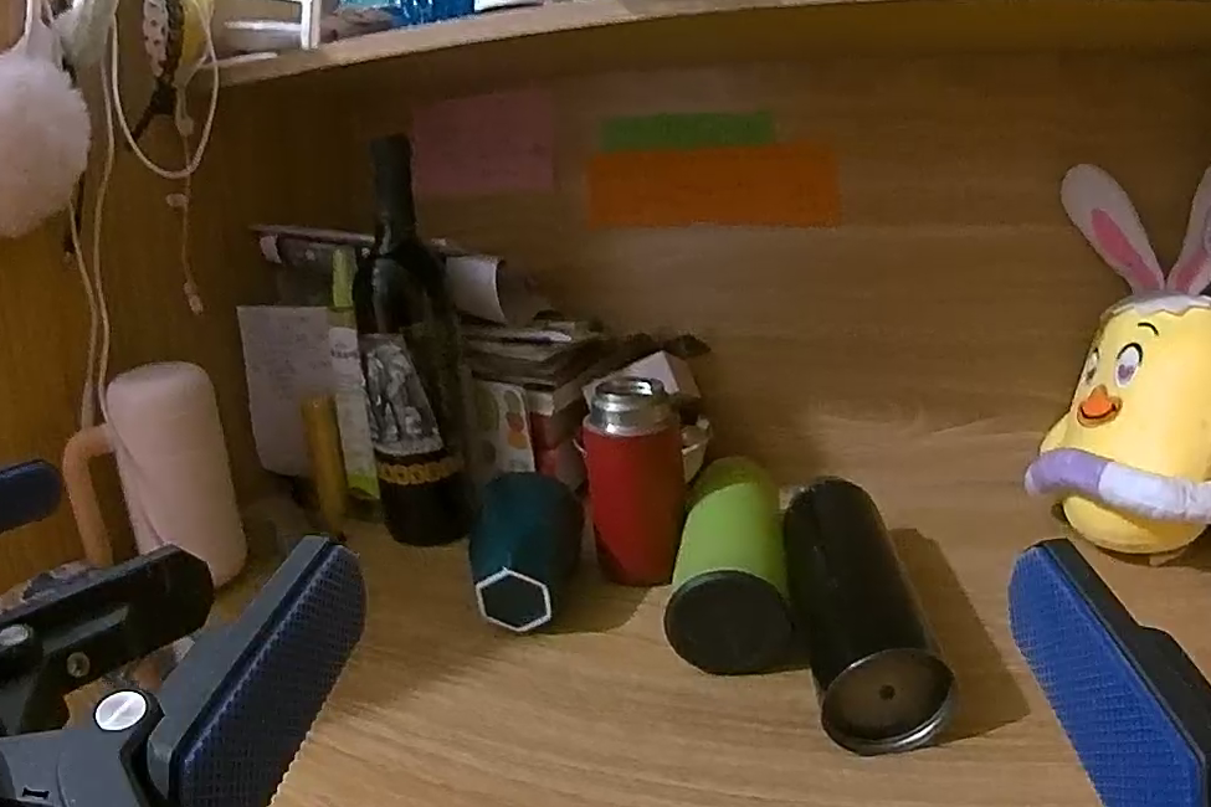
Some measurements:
Q1. If the image were displayed upside down on a monitor, which of the red flask or the green tumbler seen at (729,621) would a viewer see further up the screen?
A1. the green tumbler

Q2. Trimming the image upward from its lower edge, which of the green tumbler or the red flask is the first to be trimmed off?
A2. the green tumbler

